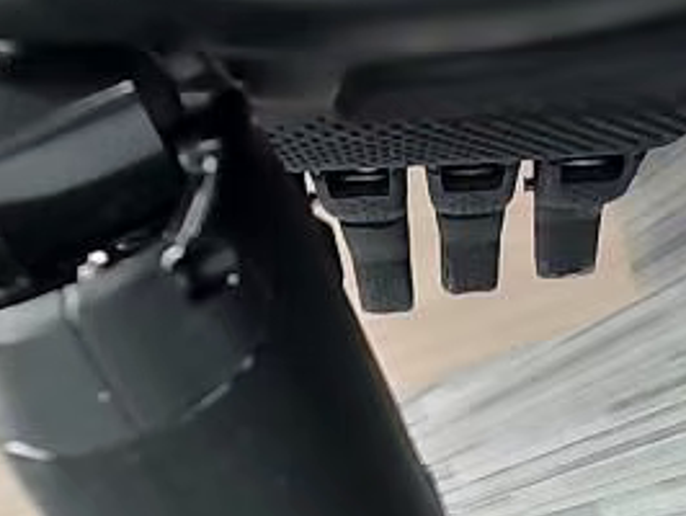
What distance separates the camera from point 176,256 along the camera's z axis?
0.180 ft

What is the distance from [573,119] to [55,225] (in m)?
0.044

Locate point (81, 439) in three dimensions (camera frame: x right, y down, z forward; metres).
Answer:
(-0.019, 0.014, 0.057)

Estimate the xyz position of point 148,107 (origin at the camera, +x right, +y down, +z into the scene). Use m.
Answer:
(-0.013, -0.010, 0.055)

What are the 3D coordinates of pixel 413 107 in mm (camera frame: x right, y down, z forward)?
(6, -12, 67)

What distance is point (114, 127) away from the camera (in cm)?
5.5

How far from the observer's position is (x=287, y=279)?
6.1cm

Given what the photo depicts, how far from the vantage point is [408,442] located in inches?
2.97

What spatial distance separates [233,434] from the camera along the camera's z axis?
0.059 m

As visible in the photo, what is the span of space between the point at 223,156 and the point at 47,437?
2.5cm

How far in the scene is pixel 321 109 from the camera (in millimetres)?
66

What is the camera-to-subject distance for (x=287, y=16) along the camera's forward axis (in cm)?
5.3

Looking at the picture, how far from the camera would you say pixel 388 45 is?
0.056m

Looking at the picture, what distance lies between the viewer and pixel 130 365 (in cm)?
5.6

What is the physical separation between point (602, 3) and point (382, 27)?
0.047 ft

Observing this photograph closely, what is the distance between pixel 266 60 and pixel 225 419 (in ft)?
0.086
